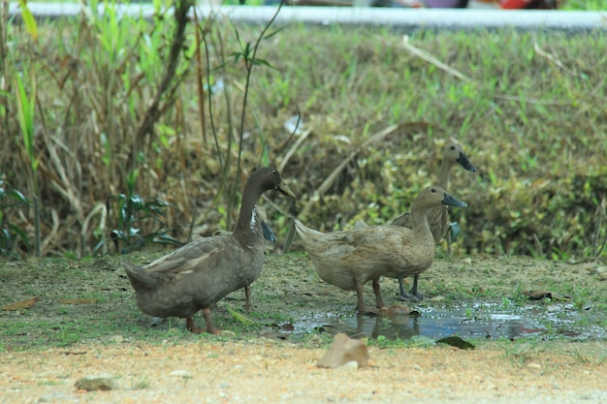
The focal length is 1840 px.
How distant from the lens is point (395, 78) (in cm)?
2095

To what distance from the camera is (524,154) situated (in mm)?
17766

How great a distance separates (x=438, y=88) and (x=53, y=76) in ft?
20.1

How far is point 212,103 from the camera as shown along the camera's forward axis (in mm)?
19625

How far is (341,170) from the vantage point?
1806cm

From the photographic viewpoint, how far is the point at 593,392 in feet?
23.7

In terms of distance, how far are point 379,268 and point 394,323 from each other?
69 centimetres

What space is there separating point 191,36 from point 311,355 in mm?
14096

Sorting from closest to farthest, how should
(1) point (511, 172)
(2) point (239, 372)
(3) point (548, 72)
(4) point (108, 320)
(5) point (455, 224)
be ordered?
(2) point (239, 372) < (4) point (108, 320) < (5) point (455, 224) < (1) point (511, 172) < (3) point (548, 72)

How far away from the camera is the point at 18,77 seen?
1443 cm

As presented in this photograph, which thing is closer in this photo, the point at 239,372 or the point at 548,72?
the point at 239,372

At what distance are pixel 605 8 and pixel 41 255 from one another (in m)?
11.8

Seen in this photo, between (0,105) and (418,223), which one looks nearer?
(418,223)

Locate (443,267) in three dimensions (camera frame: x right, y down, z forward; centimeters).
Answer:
(106, 50, 1392)

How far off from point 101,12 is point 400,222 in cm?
1265

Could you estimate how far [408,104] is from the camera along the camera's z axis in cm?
1970

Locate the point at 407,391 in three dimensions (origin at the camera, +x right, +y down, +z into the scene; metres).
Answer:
(0.40, 0.74, 7.13)

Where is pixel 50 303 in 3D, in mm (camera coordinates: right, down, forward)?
(-1558, 628, 11352)

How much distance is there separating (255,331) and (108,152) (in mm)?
5660

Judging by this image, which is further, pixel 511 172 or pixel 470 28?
pixel 470 28

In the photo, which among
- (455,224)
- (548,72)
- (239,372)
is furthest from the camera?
(548,72)

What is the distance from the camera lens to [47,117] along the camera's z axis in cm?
1744

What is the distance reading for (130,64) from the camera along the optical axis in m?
17.8
